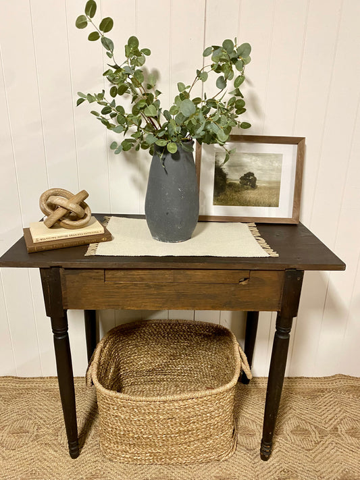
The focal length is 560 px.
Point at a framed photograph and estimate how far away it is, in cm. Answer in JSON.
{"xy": [251, 179], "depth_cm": 169.6}
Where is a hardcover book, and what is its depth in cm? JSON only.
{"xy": [64, 241], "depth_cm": 144.3}
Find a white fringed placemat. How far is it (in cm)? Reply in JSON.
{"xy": [194, 246], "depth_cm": 146.4}
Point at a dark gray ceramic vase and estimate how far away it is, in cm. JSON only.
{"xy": [172, 196], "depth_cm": 144.7}
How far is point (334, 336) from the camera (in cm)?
192.3
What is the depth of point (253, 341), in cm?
185.2
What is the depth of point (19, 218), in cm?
174.4
